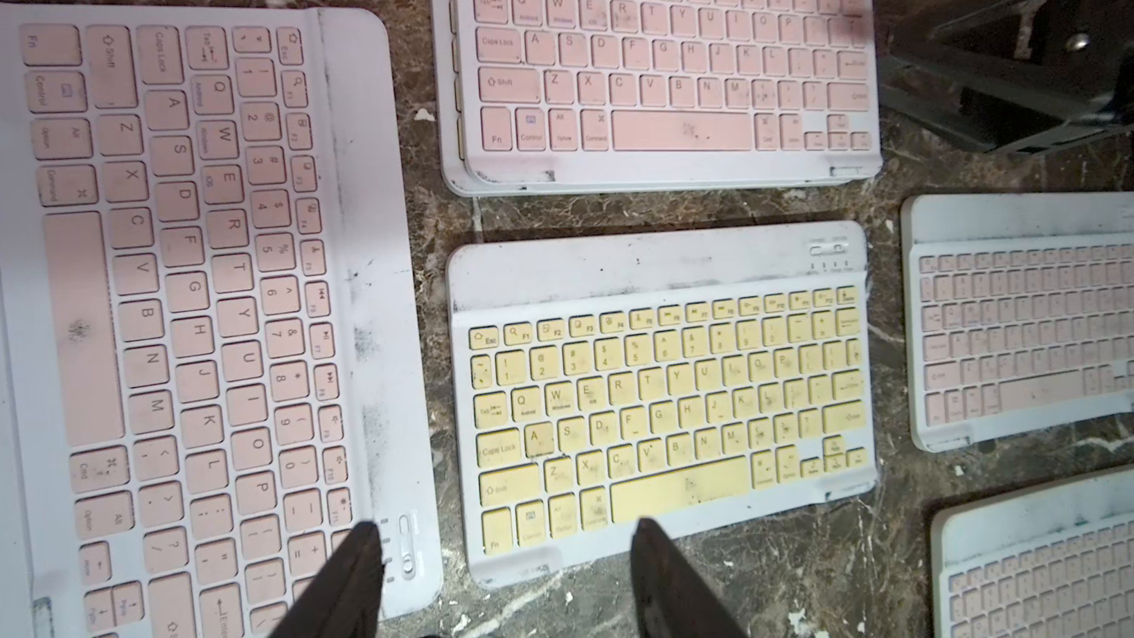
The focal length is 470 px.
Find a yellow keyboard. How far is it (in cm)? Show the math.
Pixel: (681, 401)
Endpoints: (655, 295), (673, 512)
Span in the image = sqrt((673 - 655)^2 + (512 - 295)^2) = 218 px
Physical span: about 10.7 cm
Depth = focal length * physical span / span in the image = 470 * 10.7 / 218 = 23.1 cm
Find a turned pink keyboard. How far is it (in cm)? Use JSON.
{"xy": [645, 46], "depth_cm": 22.9}
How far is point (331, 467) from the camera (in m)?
0.20
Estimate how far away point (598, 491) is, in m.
0.23
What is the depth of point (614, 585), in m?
0.24
